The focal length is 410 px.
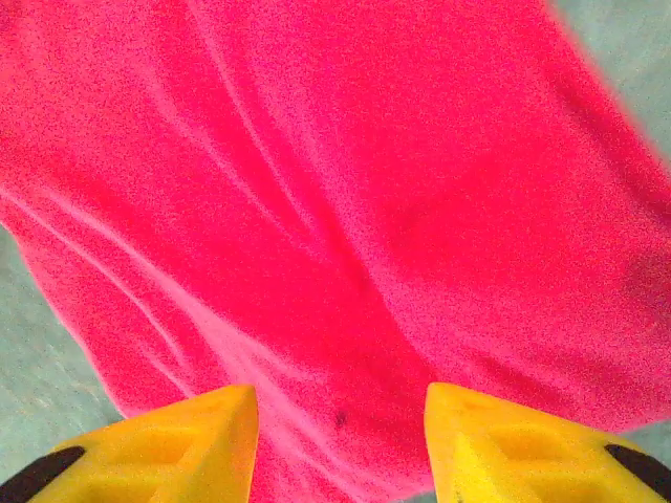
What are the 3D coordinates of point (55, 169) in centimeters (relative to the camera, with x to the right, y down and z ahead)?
(-13.9, -3.9, 19.8)

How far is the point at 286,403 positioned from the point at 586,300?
120 millimetres

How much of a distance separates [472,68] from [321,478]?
6.93 inches

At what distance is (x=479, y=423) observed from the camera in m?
0.071

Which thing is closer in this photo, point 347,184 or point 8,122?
point 347,184

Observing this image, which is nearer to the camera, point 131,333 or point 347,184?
point 347,184

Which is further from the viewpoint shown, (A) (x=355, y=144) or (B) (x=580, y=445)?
(A) (x=355, y=144)

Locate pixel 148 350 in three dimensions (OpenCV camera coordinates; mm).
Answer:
(-97, 52, 206)

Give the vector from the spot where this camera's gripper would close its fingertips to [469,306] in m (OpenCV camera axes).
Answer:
(0.042, -0.016, 0.040)

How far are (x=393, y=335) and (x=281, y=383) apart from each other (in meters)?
0.052

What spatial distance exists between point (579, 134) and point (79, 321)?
0.242 meters

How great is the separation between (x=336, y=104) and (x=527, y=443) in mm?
108

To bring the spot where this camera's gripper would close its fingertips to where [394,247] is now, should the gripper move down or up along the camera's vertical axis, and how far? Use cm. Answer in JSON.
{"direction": "up", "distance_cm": 3.5}

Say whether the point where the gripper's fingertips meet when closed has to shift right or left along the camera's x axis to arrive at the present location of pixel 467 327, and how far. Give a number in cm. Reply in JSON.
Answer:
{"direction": "right", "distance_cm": 4.2}

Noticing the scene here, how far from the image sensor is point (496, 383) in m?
0.139

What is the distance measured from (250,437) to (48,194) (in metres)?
0.181

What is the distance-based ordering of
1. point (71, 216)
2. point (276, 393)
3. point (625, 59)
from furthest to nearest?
point (71, 216), point (276, 393), point (625, 59)

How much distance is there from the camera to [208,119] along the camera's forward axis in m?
0.160

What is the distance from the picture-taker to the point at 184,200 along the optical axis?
0.175 metres

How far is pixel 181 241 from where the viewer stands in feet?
0.578

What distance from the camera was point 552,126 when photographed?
11.7cm

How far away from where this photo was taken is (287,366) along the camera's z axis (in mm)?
164

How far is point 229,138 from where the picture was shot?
159mm

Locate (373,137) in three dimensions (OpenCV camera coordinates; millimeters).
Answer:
(11, -36, 134)

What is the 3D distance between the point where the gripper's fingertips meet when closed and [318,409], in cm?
7.9

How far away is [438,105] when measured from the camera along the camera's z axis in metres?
0.127

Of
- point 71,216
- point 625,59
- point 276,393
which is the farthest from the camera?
point 71,216
